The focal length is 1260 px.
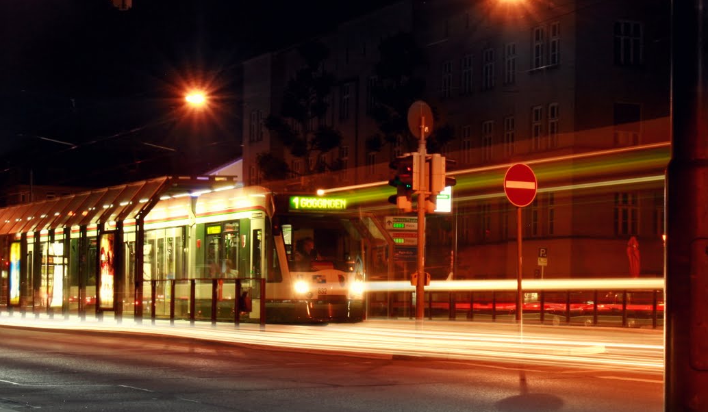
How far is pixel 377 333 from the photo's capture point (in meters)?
24.1

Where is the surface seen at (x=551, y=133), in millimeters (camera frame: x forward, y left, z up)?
(57354, -9045, 3343)

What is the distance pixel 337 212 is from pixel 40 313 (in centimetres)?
1440

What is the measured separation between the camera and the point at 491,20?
6231 centimetres

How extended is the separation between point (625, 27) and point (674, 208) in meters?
54.8

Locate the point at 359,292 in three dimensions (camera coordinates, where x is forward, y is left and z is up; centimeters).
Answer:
(2943, -12, -202)

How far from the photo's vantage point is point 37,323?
34455 mm

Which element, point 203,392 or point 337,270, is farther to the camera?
point 337,270

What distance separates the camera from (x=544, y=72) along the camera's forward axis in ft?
191

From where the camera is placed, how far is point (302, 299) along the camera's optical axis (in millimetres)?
28303

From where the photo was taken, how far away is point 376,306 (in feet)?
131

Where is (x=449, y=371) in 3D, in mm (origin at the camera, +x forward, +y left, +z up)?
(18009, -1371, -2383)

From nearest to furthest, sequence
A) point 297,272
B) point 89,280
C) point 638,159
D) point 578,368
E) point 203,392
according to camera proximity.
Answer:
point 203,392
point 578,368
point 297,272
point 89,280
point 638,159

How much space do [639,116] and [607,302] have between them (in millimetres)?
23099

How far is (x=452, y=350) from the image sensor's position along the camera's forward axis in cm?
2092

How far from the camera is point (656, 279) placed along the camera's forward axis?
35.2 meters

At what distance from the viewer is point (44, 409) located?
12706 millimetres

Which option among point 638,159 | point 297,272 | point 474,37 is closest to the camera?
point 297,272

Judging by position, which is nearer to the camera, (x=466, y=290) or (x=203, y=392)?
(x=203, y=392)

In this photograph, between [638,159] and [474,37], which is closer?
[638,159]

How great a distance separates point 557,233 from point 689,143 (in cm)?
5164

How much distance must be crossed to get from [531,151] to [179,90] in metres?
17.6

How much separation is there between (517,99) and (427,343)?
39.6 m
